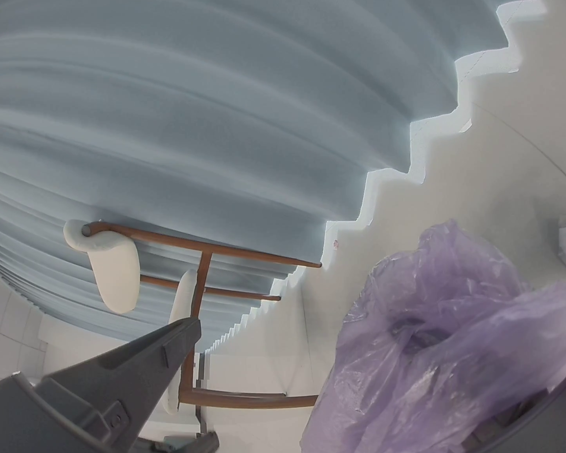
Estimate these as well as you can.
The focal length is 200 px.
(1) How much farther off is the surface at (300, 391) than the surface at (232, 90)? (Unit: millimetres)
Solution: roughly 272 mm
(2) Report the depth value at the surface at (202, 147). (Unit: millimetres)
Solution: roughly 391 mm
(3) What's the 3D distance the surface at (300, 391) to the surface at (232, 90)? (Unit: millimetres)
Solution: roughly 908 mm
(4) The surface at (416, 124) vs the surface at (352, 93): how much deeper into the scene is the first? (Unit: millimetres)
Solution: roughly 79 mm
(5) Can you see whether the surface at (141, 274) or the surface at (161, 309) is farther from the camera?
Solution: the surface at (161, 309)
